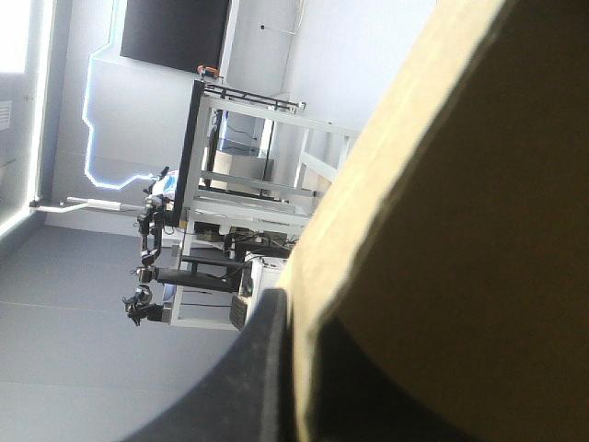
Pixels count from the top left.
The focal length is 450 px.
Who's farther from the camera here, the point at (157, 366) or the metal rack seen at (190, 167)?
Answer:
The point at (157, 366)
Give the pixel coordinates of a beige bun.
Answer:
This image doesn't seem to have a beige bun in it.
